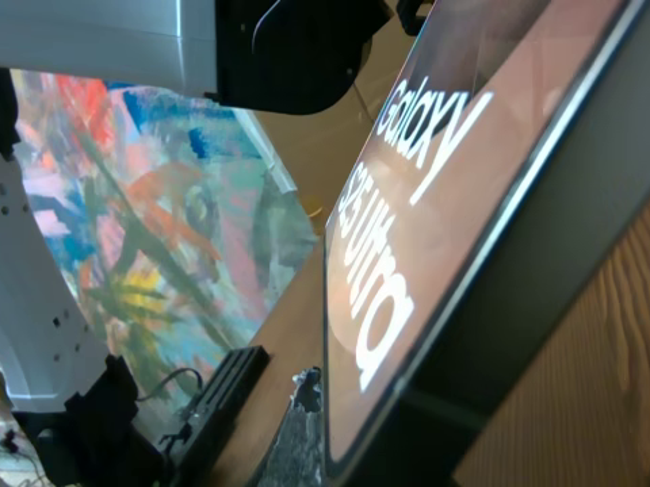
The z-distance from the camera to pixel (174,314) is 1249 millimeters.
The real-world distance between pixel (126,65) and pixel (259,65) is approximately 64 millimeters.
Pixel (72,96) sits 960 millimeters from the camera.
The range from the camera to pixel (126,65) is 199 millimeters.
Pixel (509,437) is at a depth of 317 millimeters.
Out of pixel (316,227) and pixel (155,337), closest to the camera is pixel (316,227).
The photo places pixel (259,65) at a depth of 187 millimeters.
